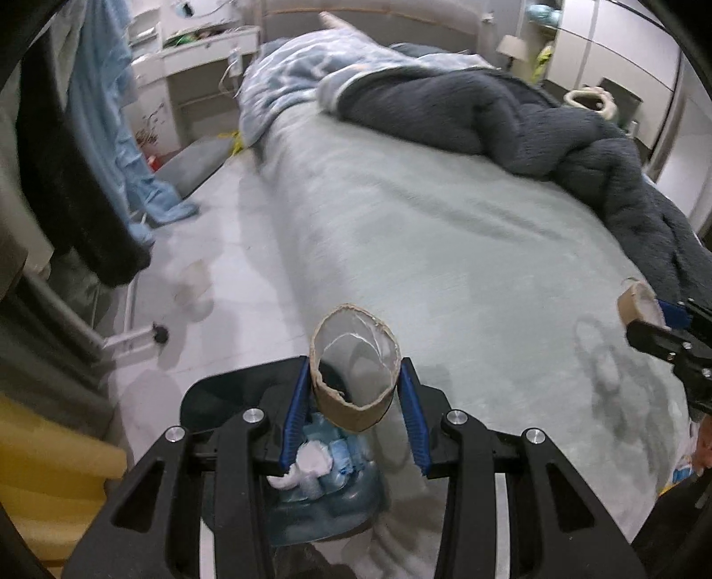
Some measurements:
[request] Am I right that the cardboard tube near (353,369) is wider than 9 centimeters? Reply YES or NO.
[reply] NO
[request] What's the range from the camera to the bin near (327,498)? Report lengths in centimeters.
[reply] about 43.0 centimeters
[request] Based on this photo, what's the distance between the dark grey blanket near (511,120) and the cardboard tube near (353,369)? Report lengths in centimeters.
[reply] about 41.6 centimeters
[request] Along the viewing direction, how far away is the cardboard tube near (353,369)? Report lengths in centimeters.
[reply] about 11.0 centimeters
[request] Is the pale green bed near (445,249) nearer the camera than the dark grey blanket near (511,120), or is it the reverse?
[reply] the pale green bed
